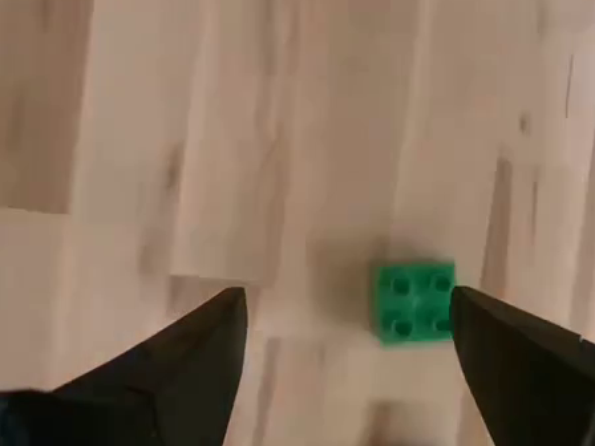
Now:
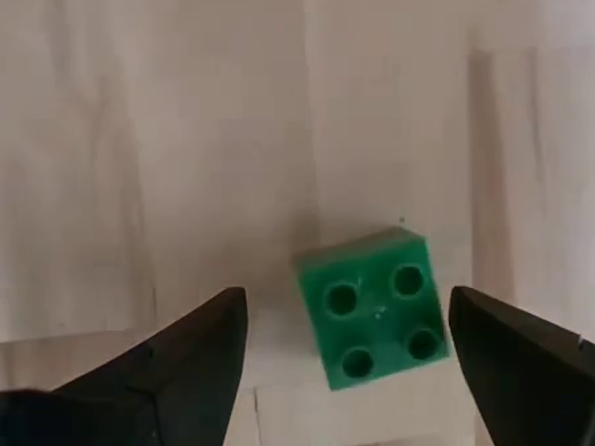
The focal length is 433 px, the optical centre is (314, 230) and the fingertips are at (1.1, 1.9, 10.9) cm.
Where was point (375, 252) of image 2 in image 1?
[424, 263]
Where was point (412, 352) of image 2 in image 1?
[437, 326]
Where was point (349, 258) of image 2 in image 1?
[409, 263]
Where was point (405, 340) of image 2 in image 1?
[434, 320]
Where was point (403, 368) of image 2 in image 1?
[430, 337]
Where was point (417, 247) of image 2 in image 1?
[449, 267]
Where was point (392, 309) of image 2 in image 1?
[429, 300]
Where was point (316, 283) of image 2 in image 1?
[380, 279]
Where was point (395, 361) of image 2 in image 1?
[425, 331]
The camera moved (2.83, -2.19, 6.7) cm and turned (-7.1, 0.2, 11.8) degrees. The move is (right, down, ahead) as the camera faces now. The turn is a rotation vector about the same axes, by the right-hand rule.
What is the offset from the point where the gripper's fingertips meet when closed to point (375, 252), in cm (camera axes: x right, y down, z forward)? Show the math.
Match in image 1: (424, 263)
Lens distortion: small
Without the rotation = (424, 263) rotated by (7.1, -0.2, -11.8) degrees = (421, 187)
Parallax in y = 187 - 252 = -65 px
Pixels from centre = 187 - 230 = -43 px
Depth = (focal length * move down - pixels from centre * move ahead) / parallax = (433 * (-2.19) - (-43) * 6.7) / (-65) = (-948.27 - (-288.1)) / (-65) = -660.17 / (-65) = 10.2 cm
Right of the camera = (x - centre x) * depth / focal length = (375 - 314) * 10.2 / 433 = 1.4 cm
Down from the camera = (y - centre y) * depth / focal length = (252 - 230) * 10.2 / 433 = 0.5 cm
From the fingertips = (right, down, depth) - fingertips = (1.4, 0.5, 10.2) - (1.1, 1.9, 10.9) = (0.3, -1.4, -0.7) cm
Would closing now pinch that exact spot? maybe
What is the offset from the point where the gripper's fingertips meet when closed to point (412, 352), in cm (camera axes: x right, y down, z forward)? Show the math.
Match in image 1: (437, 326)
Lens distortion: small
Without the rotation = (437, 326) rotated by (7.1, -0.2, -11.8) degrees = (445, 245)
Parallax in y = 245 - 352 = -107 px
Pixels from centre = 245 - 230 = 15 px
Depth = (focal length * move down - pixels from centre * move ahead) / parallax = (433 * (-2.19) - 15 * 6.7) / (-107) = (-948.27 - 100.5) / (-107) = -1048.77 / (-107) = 9.8 cm
Right of the camera = (x - centre x) * depth / focal length = (412 - 314) * 9.8 / 433 = 2.2 cm
Down from the camera = (y - centre y) * depth / focal length = (352 - 230) * 9.8 / 433 = 2.8 cm
From the fingertips = (right, down, depth) - fingertips = (2.2, 2.8, 9.8) - (1.1, 1.9, 10.9) = (1.1, 0.9, -1.1) cm
Would closing now pinch that exact spot? yes
